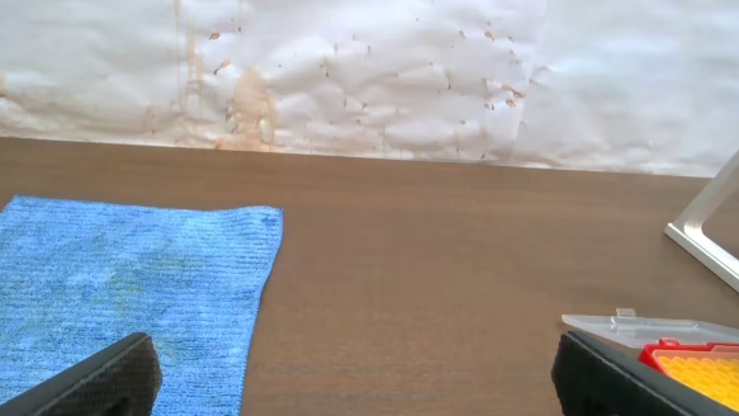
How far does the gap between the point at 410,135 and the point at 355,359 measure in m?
0.389

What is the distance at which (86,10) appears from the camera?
504 millimetres

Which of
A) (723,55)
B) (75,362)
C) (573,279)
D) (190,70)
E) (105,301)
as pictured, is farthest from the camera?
(723,55)

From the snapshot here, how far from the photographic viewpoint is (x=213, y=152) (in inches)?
23.18

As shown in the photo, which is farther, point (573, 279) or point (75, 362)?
point (573, 279)

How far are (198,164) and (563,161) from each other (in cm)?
54.5

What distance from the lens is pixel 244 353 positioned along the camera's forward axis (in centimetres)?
29.0

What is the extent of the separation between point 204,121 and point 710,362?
59.5 centimetres

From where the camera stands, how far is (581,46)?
1.894ft

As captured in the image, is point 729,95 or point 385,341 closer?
point 385,341

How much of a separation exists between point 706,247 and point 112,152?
2.429ft

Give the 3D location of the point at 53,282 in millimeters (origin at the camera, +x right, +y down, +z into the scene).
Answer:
(-265, 62, 328)

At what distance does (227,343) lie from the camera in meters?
0.296

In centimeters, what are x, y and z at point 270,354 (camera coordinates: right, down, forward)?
(-7.2, 10.7, 29.6)

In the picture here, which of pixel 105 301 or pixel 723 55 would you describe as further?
pixel 723 55

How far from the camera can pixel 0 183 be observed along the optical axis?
0.458 meters

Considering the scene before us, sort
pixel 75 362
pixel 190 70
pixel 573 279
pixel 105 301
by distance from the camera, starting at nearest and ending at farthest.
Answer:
1. pixel 75 362
2. pixel 105 301
3. pixel 573 279
4. pixel 190 70

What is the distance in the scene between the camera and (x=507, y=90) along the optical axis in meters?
0.595

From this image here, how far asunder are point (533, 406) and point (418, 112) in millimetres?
420

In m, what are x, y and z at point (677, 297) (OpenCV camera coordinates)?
(0.290, 0.084, 0.403)

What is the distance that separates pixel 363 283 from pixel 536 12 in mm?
436

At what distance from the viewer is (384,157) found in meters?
0.629

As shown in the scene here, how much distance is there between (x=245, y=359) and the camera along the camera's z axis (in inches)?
11.24
